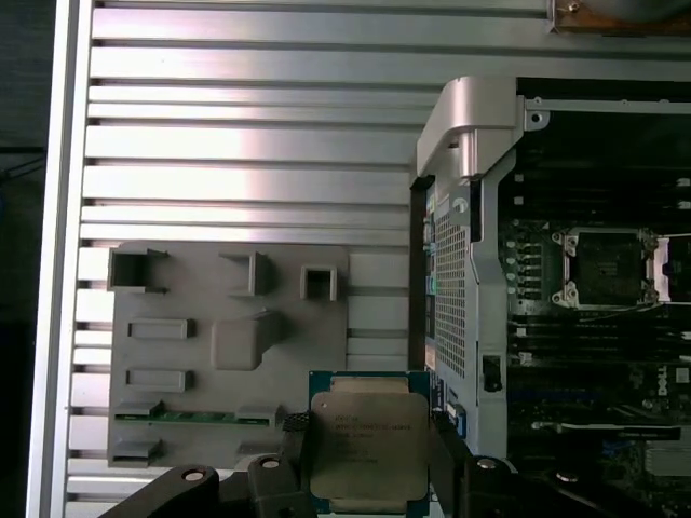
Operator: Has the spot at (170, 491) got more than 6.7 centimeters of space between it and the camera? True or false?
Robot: true
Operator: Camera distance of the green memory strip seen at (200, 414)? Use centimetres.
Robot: 38.5
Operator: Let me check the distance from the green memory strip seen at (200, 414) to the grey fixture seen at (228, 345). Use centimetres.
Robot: 16.4
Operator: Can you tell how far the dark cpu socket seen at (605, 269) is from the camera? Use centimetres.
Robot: 38.4
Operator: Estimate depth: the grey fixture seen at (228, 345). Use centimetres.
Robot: 25.9
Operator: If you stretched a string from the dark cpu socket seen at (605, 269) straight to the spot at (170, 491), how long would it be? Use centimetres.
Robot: 40.2
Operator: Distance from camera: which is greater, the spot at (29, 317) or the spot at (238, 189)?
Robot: spot at (29, 317)
